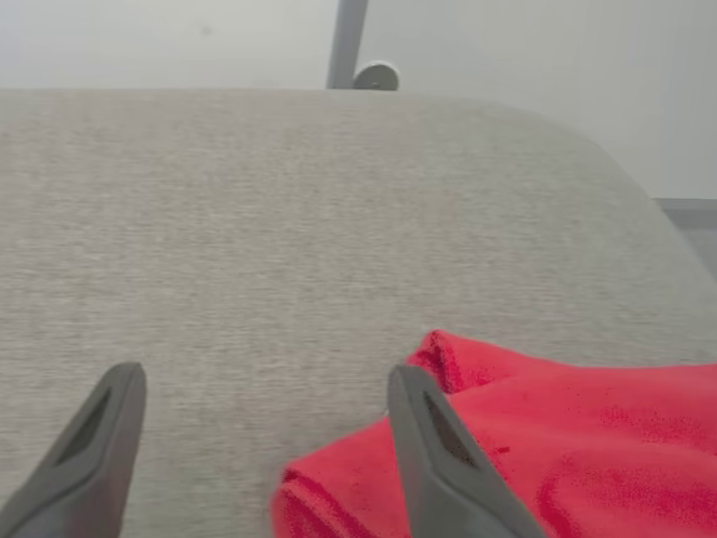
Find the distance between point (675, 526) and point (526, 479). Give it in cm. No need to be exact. Best guess: 3 cm.
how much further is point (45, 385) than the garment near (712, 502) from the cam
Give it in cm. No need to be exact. Point (45, 385) is farther by 3 cm.
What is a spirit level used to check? whether a surface is level
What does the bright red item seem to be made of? It seems to be made of soft fabric.
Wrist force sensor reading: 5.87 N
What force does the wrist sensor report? The wrist sensor reports a force of 5.87 N.
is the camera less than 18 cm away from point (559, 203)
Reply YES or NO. NO
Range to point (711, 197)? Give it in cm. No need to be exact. Maybe 77 cm.
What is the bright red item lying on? a grey speckled surface
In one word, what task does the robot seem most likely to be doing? Folding
